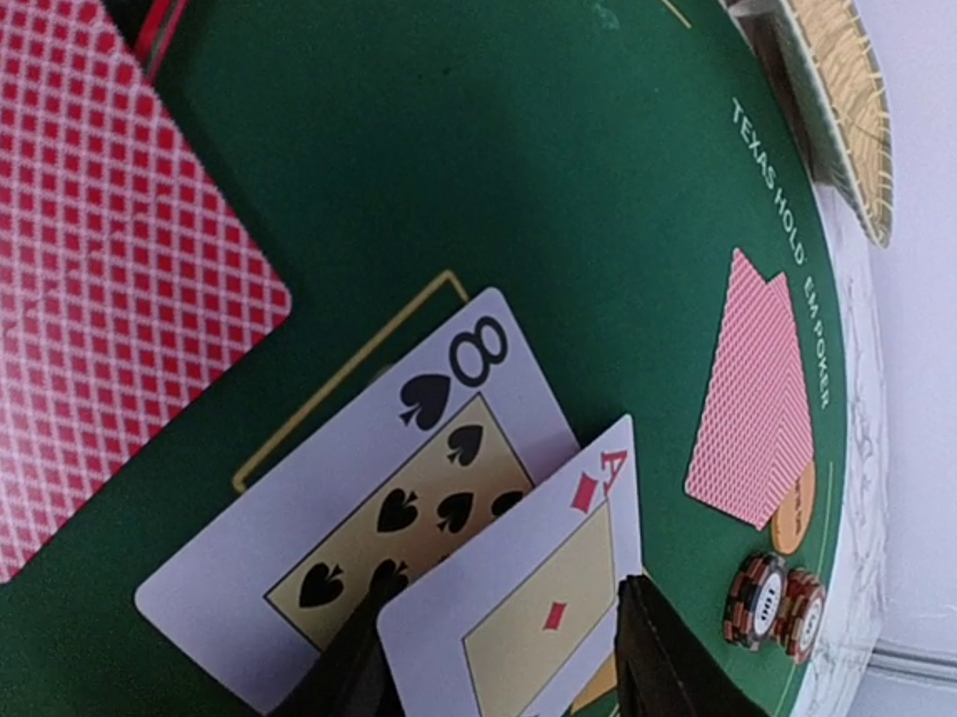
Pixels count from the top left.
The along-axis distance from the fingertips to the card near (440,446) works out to 23 millimeters.
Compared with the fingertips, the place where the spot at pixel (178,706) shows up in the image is lower.
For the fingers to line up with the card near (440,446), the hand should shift 13 millimeters to the left.
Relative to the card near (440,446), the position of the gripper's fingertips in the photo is lower.
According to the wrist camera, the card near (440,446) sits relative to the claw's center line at 20 millimeters up.
